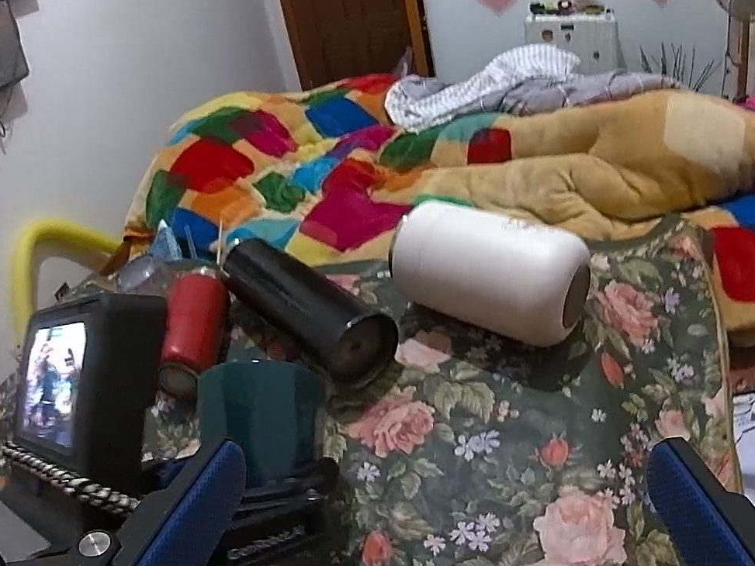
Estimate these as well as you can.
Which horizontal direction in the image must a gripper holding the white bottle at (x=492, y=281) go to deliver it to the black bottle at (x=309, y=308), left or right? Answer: left
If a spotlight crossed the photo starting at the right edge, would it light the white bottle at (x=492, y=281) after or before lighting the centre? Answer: before
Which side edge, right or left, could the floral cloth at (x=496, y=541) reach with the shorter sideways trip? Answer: right
